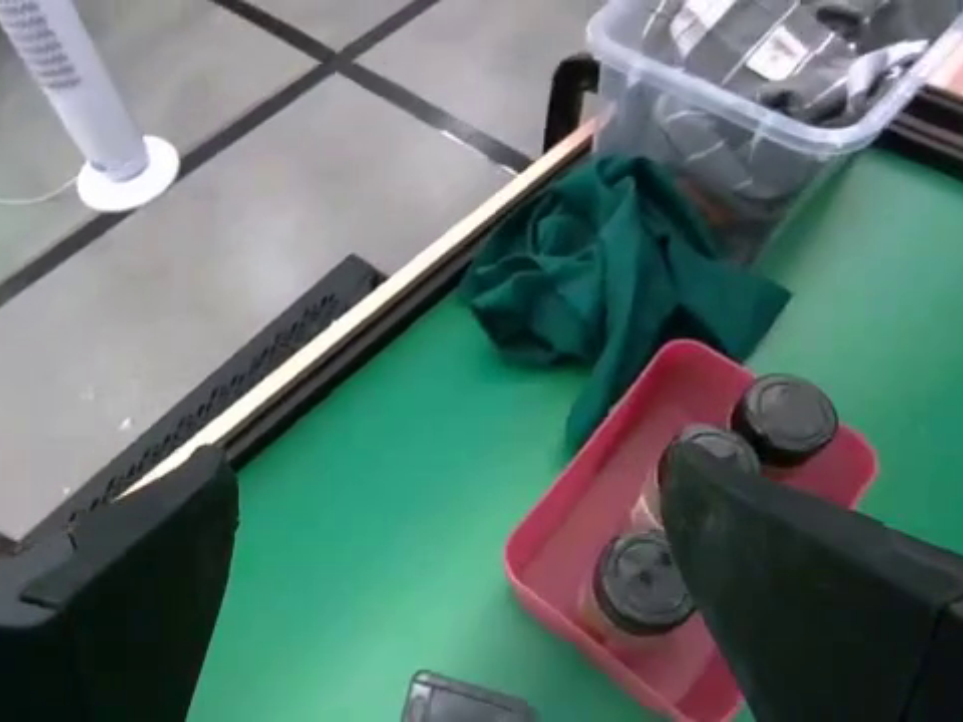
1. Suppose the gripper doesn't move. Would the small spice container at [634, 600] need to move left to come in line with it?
yep
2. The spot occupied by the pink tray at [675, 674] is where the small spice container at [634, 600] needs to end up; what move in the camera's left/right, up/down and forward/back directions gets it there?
right: 5.1 centimetres, down: 6.9 centimetres, forward: 7.5 centimetres
